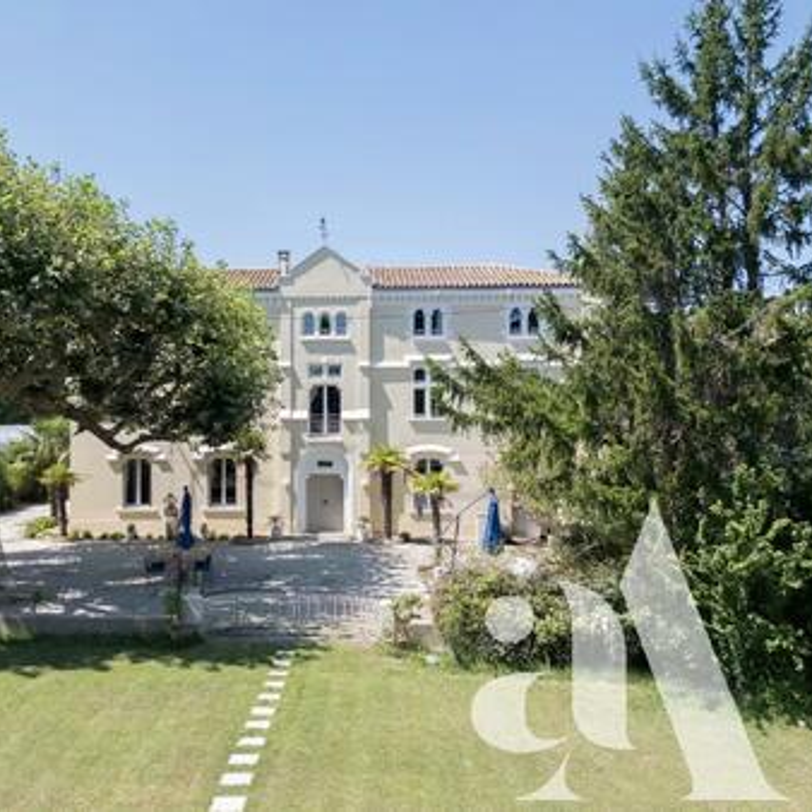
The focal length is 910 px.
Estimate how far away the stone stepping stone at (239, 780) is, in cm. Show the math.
Edge pixels: (219, 779), (253, 779)
Physical size ≈ 33.8 cm
Size in pixels = 253 - 219 = 34 px
Distance from the camera = focal length * physical size / size in pixels = 910 * 33.8 / 34 = 904.6 cm
